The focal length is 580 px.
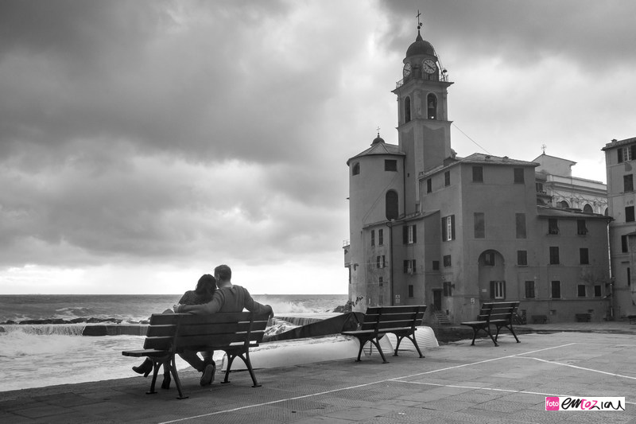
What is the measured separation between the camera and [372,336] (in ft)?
33.8

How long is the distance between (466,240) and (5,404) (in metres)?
40.7

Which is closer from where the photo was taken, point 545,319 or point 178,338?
point 178,338

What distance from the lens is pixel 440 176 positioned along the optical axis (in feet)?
158

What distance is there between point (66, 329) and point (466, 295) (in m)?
29.9

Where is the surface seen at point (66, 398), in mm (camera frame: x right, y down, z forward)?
(-2911, 2152, 6676)

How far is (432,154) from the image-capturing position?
54.4 meters

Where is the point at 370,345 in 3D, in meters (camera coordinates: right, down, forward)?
(1.03, 2.61, 11.26)

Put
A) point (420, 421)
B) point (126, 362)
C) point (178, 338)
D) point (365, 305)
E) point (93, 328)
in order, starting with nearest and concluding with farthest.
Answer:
point (420, 421) < point (178, 338) < point (126, 362) < point (93, 328) < point (365, 305)

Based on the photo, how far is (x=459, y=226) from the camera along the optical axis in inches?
1753

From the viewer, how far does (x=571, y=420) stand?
17.3 ft

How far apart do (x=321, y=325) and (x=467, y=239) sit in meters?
22.5

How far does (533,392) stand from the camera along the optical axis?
6.68 metres

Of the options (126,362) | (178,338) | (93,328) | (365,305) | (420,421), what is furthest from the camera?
(365,305)

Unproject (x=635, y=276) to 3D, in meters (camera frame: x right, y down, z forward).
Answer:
(22.72, 4.61, 41.28)

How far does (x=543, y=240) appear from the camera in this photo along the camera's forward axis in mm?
45375

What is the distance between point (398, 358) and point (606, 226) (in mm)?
42099

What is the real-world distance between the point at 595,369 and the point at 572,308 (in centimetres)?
3955

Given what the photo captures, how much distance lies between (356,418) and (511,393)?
2.22m

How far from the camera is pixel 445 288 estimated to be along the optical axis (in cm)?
4628

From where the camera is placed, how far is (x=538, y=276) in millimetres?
44844

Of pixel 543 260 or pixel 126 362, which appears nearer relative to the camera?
pixel 126 362
